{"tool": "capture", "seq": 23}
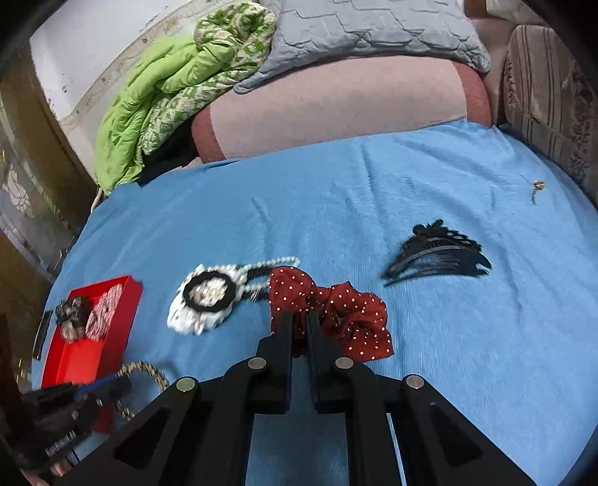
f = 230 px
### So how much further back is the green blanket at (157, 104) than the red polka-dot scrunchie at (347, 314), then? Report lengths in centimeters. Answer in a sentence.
The front-to-back separation from the red polka-dot scrunchie at (347, 314) back to the green blanket at (157, 104) is 35.5 cm.

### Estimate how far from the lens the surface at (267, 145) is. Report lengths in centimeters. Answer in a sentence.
Relative to the camera, the surface at (267, 145) sits at a depth of 49.7 cm.

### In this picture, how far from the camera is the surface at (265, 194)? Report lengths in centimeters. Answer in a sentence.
By my estimate, the surface at (265, 194) is 35.8 cm from the camera.

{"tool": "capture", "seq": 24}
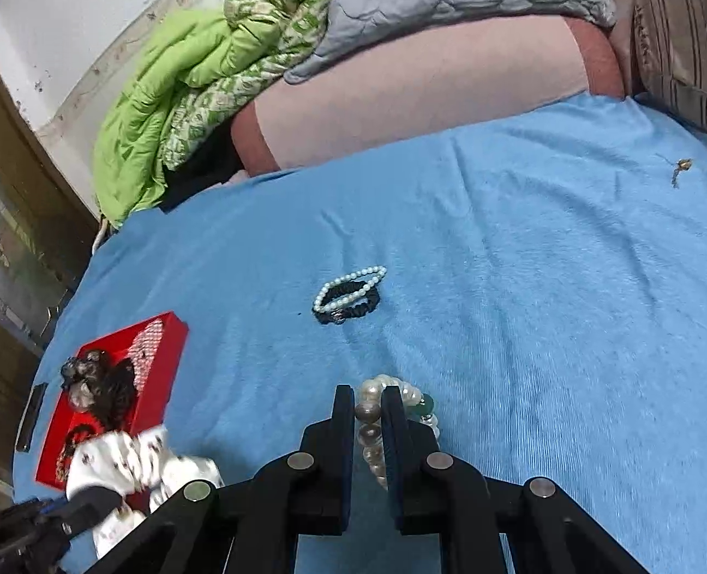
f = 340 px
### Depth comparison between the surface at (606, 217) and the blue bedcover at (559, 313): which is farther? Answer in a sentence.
Looking at the surface at (606, 217) and the blue bedcover at (559, 313), the one further back is the surface at (606, 217).

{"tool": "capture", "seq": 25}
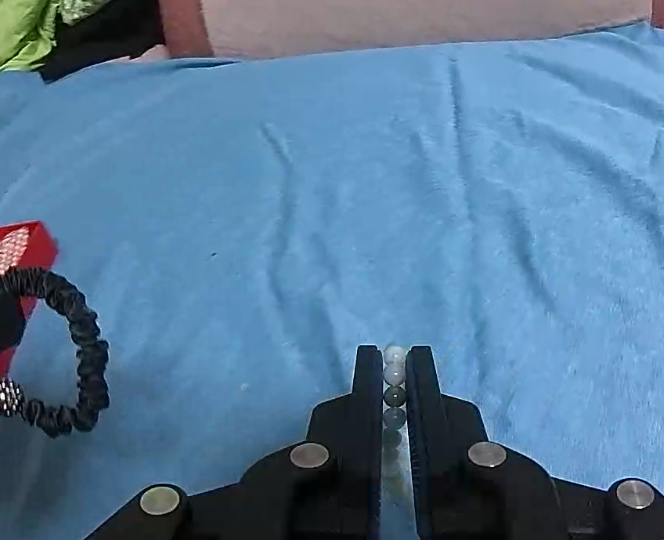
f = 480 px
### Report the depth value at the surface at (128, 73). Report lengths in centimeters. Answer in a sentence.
The distance from the camera to the surface at (128, 73) is 62.2 cm.

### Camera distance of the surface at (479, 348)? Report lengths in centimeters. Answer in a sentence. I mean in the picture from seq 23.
The camera is separated from the surface at (479, 348) by 13.1 cm.

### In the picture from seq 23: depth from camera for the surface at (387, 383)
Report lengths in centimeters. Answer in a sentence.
The estimated depth of the surface at (387, 383) from the camera is 6.8 cm.

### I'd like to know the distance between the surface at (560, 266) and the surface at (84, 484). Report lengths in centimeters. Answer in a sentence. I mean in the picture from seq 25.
The Euclidean distance from the surface at (560, 266) to the surface at (84, 484) measures 31.2 cm.

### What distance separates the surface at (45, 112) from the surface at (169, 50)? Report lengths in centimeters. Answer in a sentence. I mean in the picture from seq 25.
Between the surface at (45, 112) and the surface at (169, 50), the distance is 21.7 cm.

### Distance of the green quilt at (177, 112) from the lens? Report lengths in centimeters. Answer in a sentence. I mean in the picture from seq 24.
Relative to the camera, the green quilt at (177, 112) sits at a depth of 63.1 cm.

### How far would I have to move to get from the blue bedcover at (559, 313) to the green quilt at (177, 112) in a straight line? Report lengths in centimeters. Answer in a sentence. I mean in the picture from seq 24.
The distance separating the blue bedcover at (559, 313) and the green quilt at (177, 112) is roughly 82.7 cm.

